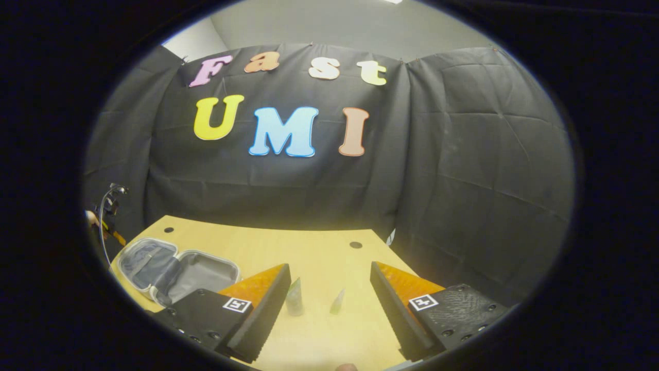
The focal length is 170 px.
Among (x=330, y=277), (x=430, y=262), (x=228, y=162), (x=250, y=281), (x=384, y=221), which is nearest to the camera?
(x=250, y=281)

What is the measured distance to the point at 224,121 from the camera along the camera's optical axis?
72.3cm

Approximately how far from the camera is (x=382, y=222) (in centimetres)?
94.2

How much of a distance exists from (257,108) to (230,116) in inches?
6.82

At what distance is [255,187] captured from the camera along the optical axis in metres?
0.812

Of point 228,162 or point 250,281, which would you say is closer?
point 250,281

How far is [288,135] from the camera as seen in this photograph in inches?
31.44

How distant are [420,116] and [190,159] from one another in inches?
55.03

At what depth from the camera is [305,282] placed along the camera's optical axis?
1.361 feet

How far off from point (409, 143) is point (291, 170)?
0.689 metres

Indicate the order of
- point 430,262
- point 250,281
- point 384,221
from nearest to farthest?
point 250,281
point 430,262
point 384,221

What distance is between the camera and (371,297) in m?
0.365

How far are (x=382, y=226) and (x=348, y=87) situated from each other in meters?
0.973

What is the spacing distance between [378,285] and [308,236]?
61.3cm

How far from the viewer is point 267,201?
836 mm

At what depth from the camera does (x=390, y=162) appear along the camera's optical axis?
0.868 meters

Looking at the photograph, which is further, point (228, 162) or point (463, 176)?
point (228, 162)

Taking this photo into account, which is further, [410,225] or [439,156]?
[410,225]

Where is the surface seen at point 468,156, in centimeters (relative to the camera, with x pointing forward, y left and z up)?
(54.0, -63.4, 17.4)

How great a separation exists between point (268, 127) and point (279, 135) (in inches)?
3.40

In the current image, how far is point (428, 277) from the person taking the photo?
64.3cm

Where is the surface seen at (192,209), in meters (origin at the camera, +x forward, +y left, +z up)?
(0.749, 0.854, -0.141)

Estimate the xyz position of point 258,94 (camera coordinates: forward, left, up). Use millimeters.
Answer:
(729, 411, 620)
